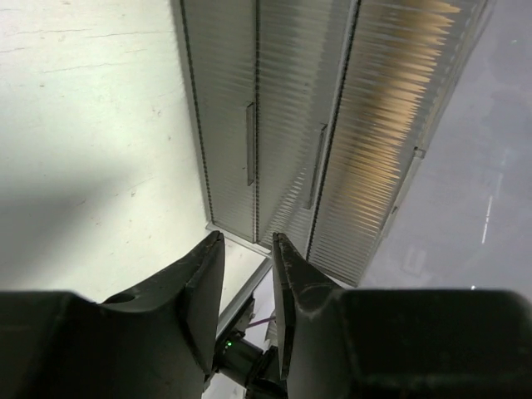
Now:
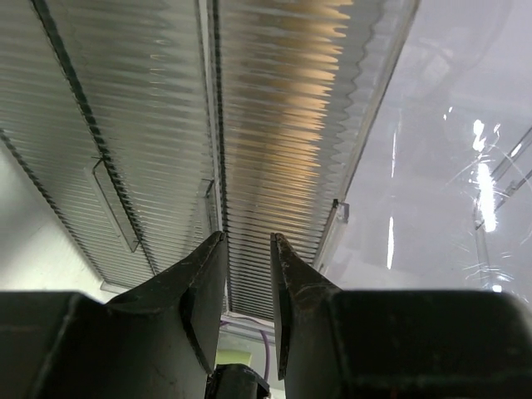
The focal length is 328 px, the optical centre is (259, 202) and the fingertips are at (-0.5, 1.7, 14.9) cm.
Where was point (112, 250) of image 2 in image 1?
[230, 185]
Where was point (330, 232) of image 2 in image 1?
[407, 173]
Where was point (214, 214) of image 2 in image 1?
[321, 153]
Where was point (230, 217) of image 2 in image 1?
[330, 164]
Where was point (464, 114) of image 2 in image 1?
out of view
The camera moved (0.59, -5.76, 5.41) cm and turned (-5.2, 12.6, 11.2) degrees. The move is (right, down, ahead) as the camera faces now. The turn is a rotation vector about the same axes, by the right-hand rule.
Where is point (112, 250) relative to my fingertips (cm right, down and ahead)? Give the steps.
In image 1: (230, 185)
Lens distortion: small
Without the rotation = (230, 185) rotated by (5.2, -12.6, -11.2) degrees = (148, 167)
Shift in y = 167 - 250 = -83 px
Pixels from centre = 167 - 202 = -35 px
Depth = (focal length * move down - pixels from centre * move ahead) / shift = (328 * (-5.76) - (-35) * 5.41) / (-83) = (-1889.28 - (-189.35)) / (-83) = -1699.93 / (-83) = 20.5 cm
Right of the camera = (x - centre x) * depth / focal length = (112 - 259) * 20.5 / 328 = -9.2 cm
Down from the camera = (y - centre y) * depth / focal length = (250 - 202) * 20.5 / 328 = 3.0 cm
Offset = (right, down, depth) - fingertips = (-9.2, 3.0, 20.5) - (-0.5, 1.7, 14.9) = (-8.7, 1.3, 5.6) cm
Would closing now pinch that exact spot? no
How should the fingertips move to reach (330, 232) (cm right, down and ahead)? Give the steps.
In image 1: (407, 173)
Lens distortion: small
Without the rotation = (407, 173) rotated by (5.2, -12.6, -11.2) degrees = (318, 126)
Shift in y = 126 - 232 = -106 px
Pixels from centre = 126 - 202 = -76 px
Depth = (focal length * move down - pixels from centre * move ahead) / shift = (328 * (-5.76) - (-76) * 5.41) / (-106) = (-1889.28 - (-411.16)) / (-106) = -1478.12 / (-106) = 13.9 cm
Right of the camera = (x - centre x) * depth / focal length = (330 - 259) * 13.9 / 328 = 3.0 cm
Down from the camera = (y - centre y) * depth / focal length = (232 - 202) * 13.9 / 328 = 1.3 cm
Offset = (right, down, depth) - fingertips = (3.0, 1.3, 13.9) - (-0.5, 1.7, 14.9) = (3.5, -0.4, -1.0) cm
Would closing now pinch that exact spot? maybe
